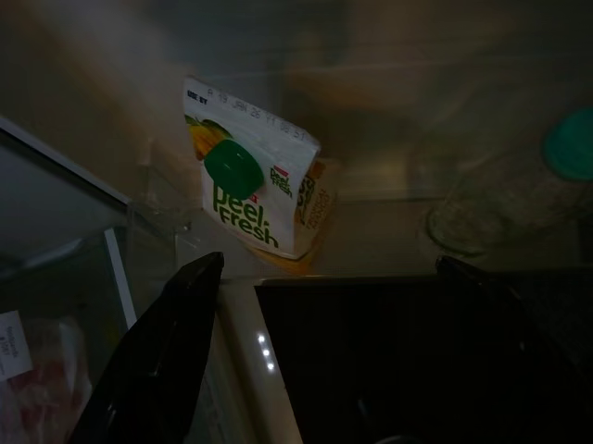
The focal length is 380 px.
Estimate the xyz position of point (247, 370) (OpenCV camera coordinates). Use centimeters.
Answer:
(-6.9, 19.4, 49.0)

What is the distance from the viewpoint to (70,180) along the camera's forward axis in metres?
0.292

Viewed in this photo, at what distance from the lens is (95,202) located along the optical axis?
33.3 cm

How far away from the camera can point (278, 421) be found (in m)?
0.481

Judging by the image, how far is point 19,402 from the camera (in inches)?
10.66

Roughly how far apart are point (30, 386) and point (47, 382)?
0.012m

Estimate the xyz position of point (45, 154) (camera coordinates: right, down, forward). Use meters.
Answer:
(-0.171, -0.045, 0.252)

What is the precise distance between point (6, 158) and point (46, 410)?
0.186 m

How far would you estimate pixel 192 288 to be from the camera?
0.090 metres

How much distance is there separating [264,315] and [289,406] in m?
0.117

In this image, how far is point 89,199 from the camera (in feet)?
1.064

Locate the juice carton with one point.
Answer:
(255, 189)

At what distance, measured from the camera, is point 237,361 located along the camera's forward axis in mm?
491

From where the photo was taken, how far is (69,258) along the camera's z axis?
37.1cm

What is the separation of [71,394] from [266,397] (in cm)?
24.9
